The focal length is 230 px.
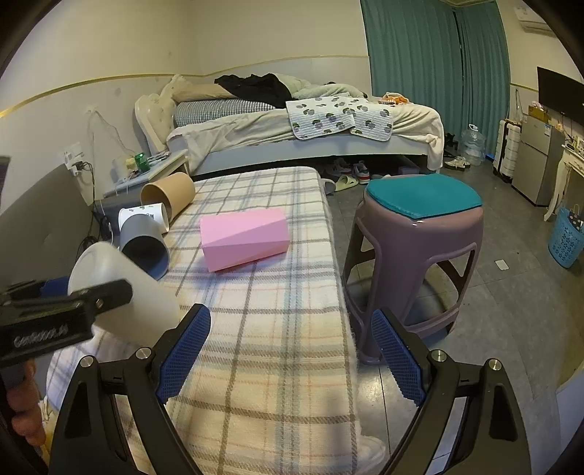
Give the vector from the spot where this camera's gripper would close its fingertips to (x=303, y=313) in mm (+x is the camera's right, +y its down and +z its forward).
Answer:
(10, 26, 73)

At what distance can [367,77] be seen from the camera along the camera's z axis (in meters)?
2.142

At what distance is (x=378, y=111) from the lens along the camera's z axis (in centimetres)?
117.2

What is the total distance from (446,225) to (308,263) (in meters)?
0.312

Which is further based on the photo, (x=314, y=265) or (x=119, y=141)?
(x=119, y=141)

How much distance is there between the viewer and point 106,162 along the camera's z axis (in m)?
0.929

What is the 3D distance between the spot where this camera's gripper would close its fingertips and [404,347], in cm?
7.0

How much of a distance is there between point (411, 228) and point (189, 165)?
1.466 metres

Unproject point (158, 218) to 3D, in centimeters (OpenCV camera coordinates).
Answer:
(-22.0, -4.5, 32.6)

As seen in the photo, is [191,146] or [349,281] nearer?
[349,281]

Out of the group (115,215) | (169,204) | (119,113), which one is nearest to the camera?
(169,204)

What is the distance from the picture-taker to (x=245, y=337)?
0.188m

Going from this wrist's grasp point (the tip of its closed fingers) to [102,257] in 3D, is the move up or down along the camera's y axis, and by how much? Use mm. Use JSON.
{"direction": "up", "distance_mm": 27}

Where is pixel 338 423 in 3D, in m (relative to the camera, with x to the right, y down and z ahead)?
(0.033, 0.124, 0.119)

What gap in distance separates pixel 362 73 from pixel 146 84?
2.426m

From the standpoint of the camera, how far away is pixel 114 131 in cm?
94.8

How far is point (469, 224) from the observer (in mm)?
370

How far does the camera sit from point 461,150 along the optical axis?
75.62 inches

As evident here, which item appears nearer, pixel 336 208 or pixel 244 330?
pixel 244 330

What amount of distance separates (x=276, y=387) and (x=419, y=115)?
1.646m

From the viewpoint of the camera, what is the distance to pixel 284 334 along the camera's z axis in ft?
0.615

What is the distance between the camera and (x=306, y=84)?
1612 millimetres

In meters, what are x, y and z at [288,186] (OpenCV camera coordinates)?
(-0.006, -0.115, 0.432)

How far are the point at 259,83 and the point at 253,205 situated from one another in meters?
1.505

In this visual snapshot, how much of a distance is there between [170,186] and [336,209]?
1.080 meters

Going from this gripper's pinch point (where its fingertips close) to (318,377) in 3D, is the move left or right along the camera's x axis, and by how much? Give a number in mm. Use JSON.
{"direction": "right", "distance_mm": 19}

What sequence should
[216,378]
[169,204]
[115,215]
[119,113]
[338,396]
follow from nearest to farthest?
[338,396] < [216,378] < [169,204] < [115,215] < [119,113]
